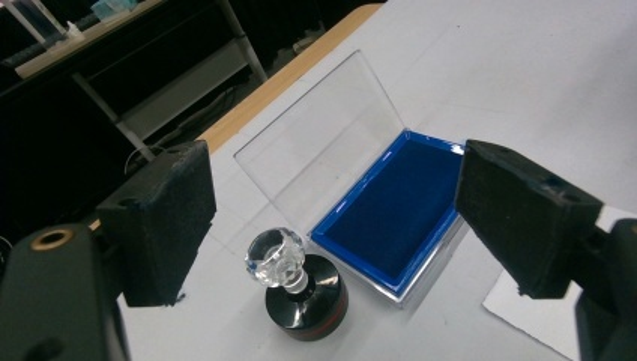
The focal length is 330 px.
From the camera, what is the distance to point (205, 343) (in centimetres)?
23.4

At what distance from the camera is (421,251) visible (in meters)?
0.212

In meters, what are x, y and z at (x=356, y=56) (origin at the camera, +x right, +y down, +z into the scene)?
(0.031, -0.102, 0.267)

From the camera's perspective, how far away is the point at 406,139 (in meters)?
0.289

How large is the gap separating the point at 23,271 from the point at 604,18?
481mm

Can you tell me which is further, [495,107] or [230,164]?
[230,164]

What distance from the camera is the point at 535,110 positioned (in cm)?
28.3

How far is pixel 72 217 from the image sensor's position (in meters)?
1.498

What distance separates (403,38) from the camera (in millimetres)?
452

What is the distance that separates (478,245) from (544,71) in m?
0.208

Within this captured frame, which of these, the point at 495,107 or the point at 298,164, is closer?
the point at 298,164

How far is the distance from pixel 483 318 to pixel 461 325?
0.042ft

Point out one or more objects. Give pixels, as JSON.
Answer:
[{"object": "clear knob", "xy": [295, 285]}]

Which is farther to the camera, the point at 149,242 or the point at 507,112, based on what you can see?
the point at 507,112

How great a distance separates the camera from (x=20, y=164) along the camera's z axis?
4.264ft

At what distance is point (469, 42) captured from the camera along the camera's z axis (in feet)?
1.278

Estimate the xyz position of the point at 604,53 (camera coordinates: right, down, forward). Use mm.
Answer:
(266, -119, 302)

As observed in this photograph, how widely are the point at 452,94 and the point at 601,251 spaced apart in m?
0.301
